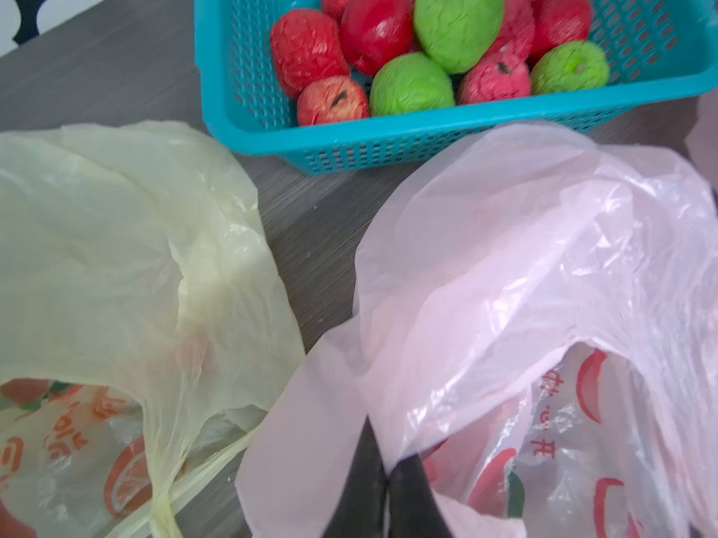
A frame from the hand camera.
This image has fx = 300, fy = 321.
Guess how far the spot at (680, 358) is from the lens. Answer: 4 inches
The spot at (632, 314) — depth? Answer: 4 inches
Work out how far the spot at (261, 105) is from the camera's viewpoint. Answer: 9 inches
What distance is there between the spot at (279, 36) and the spot at (98, 83)? Answer: 9 inches
